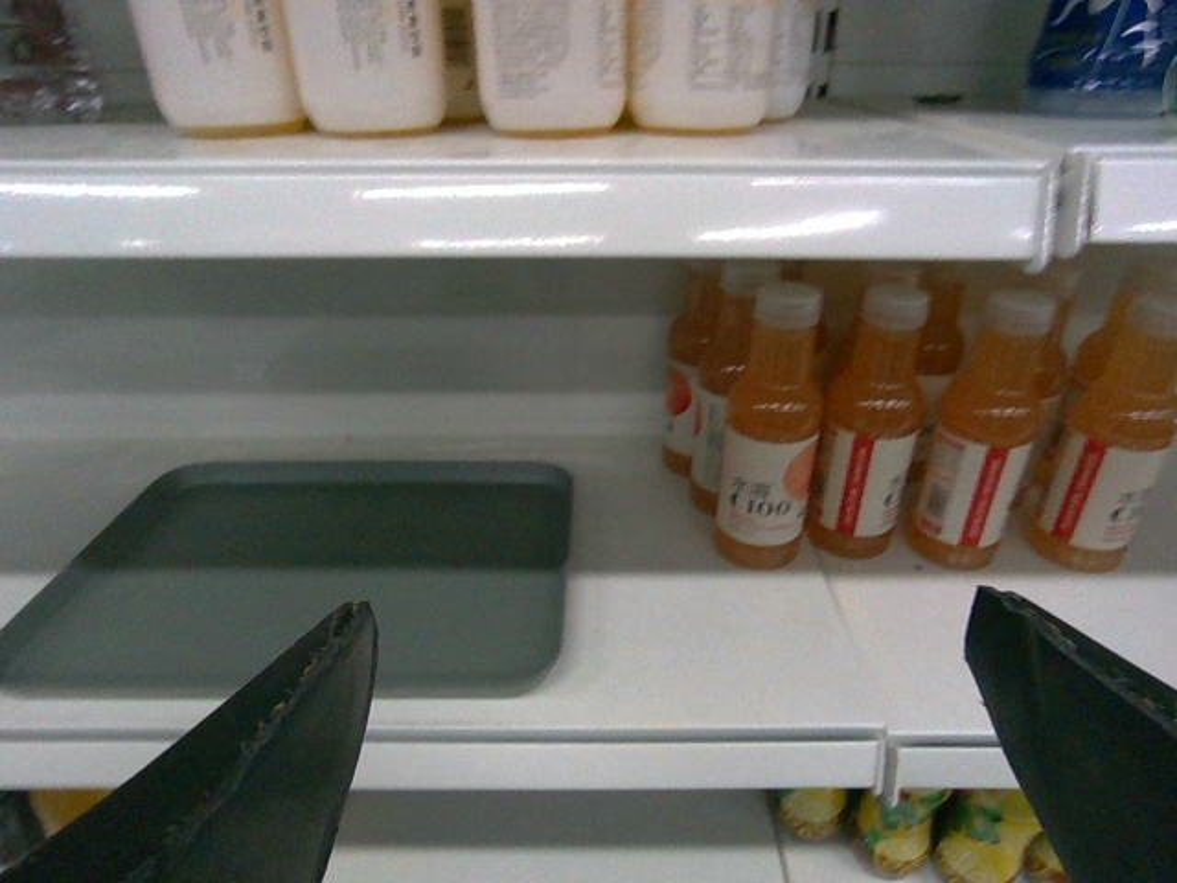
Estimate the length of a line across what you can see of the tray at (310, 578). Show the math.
Real size ≈ 35.0 cm
Endpoints: (54, 578), (563, 578)
Apparent size = 563 - 54 = 509 px
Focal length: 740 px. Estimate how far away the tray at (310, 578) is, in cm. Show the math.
Distance = focal length * real size / apparent size = 740 * 35.0 / 509 = 50.9 cm
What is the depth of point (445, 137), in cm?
31.5
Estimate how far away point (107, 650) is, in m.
0.456
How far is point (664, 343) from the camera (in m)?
0.644
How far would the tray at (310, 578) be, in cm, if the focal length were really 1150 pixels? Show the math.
Distance = focal length * real size / apparent size = 1150 * 35.0 / 509 = 79.1 cm
